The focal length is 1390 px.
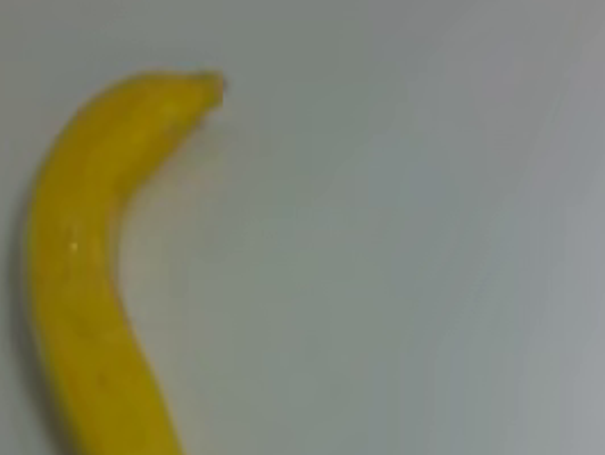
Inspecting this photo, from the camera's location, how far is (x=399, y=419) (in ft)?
1.405

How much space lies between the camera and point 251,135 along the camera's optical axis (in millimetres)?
505

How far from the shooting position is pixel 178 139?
485mm

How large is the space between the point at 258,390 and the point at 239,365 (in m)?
0.011

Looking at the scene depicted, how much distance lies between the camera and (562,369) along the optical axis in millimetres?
440

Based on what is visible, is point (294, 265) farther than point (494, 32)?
No

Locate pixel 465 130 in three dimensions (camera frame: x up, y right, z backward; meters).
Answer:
(0.034, 0.058, -0.505)

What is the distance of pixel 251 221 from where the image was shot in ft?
1.572

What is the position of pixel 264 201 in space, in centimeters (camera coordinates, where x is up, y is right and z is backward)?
(0.9, -1.3, -48.5)

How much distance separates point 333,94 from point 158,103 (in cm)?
7.1

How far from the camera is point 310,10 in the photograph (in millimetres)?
547

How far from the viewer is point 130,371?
411mm

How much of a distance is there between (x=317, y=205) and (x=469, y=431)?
0.334 ft

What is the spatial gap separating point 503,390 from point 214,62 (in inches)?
6.89

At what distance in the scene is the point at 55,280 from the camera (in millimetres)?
430

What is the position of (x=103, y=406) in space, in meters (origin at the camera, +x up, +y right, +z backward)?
(-0.052, -0.058, -0.400)

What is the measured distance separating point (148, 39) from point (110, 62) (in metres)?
0.018

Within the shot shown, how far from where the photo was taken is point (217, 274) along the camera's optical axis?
1.525 ft

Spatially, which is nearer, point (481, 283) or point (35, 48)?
point (481, 283)

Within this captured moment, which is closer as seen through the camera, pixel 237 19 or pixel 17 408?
pixel 17 408
